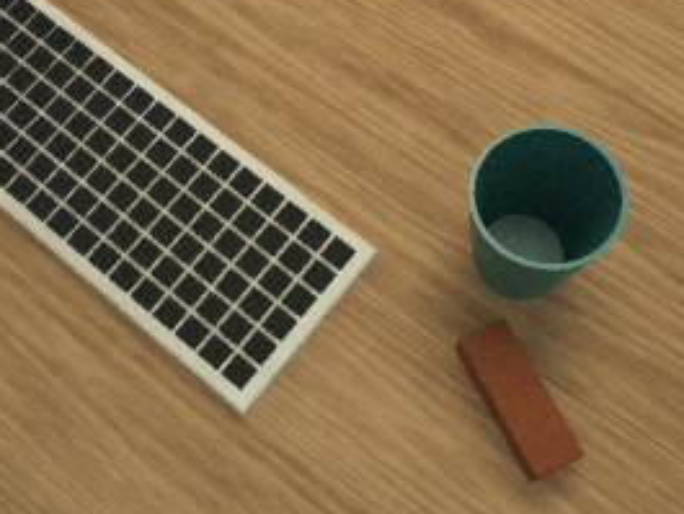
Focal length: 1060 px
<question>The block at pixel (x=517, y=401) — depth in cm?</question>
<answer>61.8 centimeters</answer>
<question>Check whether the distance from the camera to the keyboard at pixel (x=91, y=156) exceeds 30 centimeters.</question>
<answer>yes</answer>
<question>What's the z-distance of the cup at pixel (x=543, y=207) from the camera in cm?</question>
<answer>66.1 centimeters</answer>
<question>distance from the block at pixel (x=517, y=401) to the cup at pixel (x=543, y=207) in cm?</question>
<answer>12.2 centimeters</answer>
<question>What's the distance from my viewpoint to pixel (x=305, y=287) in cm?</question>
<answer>65.7 centimeters</answer>
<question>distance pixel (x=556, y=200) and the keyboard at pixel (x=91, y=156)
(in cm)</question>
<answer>29.6 centimeters</answer>
